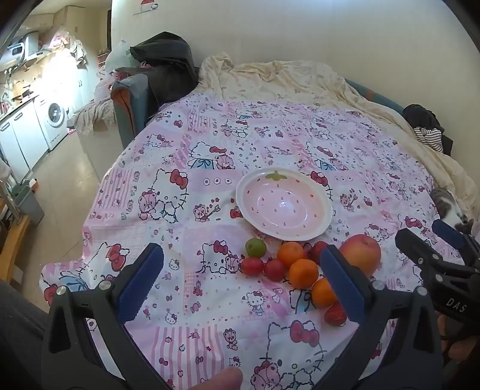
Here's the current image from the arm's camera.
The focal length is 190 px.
**Question:** How wide must the gripper open to fit around the green fruit?
**Answer:** My estimate is 0.031 m.

**Question:** Report the depth value at the cream blanket at (300, 82).
**Answer:** 1.230 m.

**Question:** I need to know which is nearer the camera, the pink strawberry-print plate or the green fruit.
**Answer:** The green fruit.

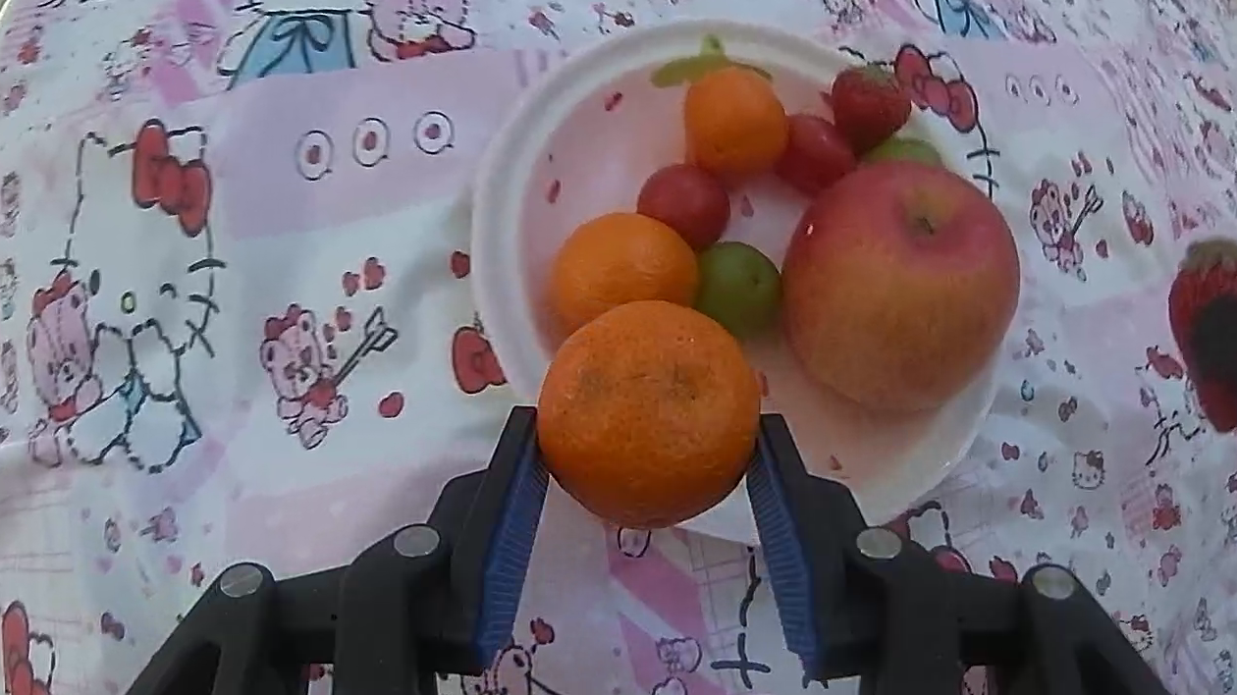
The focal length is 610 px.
**Question:** How wide must the gripper open to fit around the tangerine at (649, 404)?
**Answer:** My estimate is 0.040 m.

**Question:** Report the depth value at the big red apple.
**Answer:** 0.154 m.

**Question:** I need to know which is nearer the camera, the pink cartoon-print cloth or the tangerine at (649, 404).
**Answer:** The tangerine.

